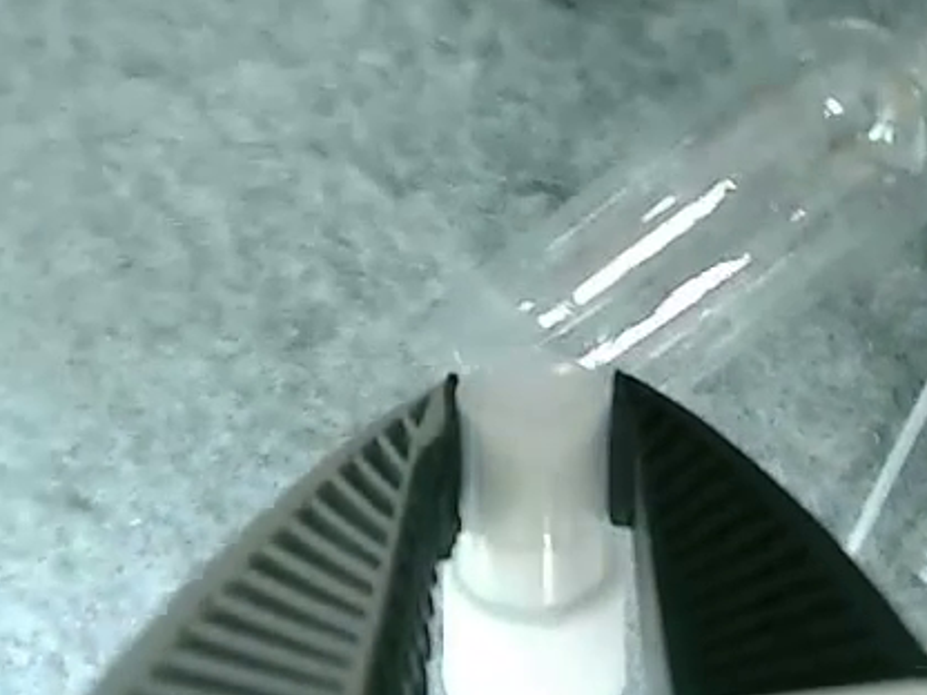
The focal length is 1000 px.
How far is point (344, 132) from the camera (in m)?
0.22
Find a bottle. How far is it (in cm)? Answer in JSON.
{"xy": [662, 270], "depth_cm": 21.3}
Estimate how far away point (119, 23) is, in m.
0.22
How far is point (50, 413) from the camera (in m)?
0.25
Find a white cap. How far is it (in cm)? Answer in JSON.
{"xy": [533, 582], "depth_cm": 13.0}
